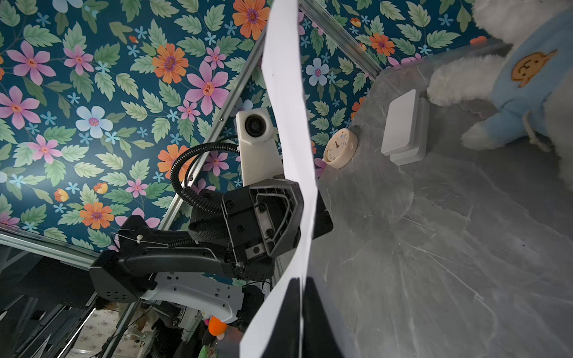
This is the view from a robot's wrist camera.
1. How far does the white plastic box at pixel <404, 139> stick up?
5.5 centimetres
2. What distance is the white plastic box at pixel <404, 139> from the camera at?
40.0 centimetres
